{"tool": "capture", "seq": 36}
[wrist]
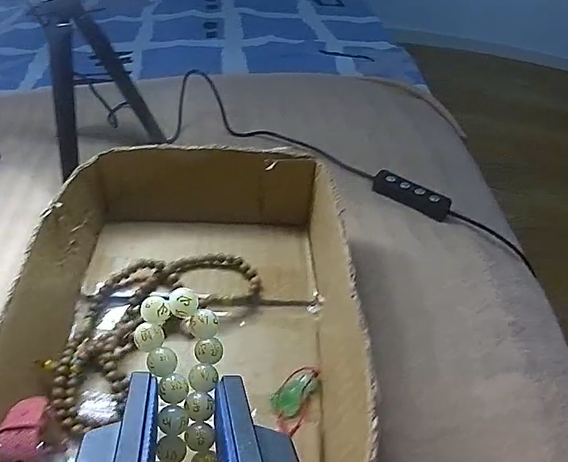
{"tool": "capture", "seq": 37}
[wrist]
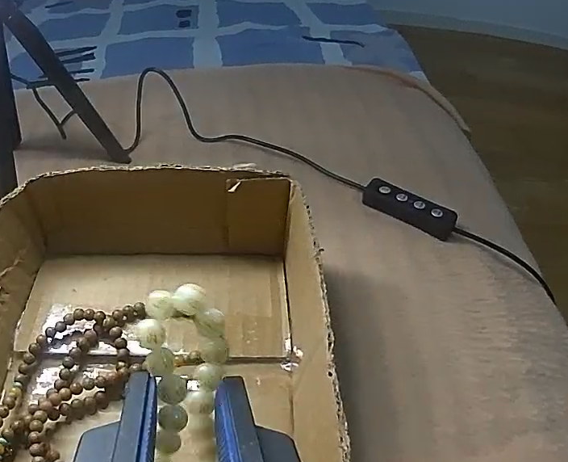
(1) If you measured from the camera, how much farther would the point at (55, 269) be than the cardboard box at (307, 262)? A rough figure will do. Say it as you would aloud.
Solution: forty-four millimetres
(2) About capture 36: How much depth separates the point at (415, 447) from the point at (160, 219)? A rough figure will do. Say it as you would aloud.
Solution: one hundred ten millimetres
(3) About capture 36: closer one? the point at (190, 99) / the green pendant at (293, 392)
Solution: the green pendant at (293, 392)
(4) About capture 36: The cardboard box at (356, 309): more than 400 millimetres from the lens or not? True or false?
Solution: false
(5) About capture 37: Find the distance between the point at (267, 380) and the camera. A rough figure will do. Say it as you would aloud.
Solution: two hundred forty-three millimetres
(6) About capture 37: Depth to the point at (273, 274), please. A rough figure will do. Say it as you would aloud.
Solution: two hundred ninety-two millimetres
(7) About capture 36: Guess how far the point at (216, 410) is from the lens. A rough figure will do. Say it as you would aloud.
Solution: one hundred ten millimetres
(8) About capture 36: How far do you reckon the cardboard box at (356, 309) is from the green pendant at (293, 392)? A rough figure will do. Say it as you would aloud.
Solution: sixty millimetres
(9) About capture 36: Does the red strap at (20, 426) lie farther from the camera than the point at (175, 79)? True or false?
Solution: false
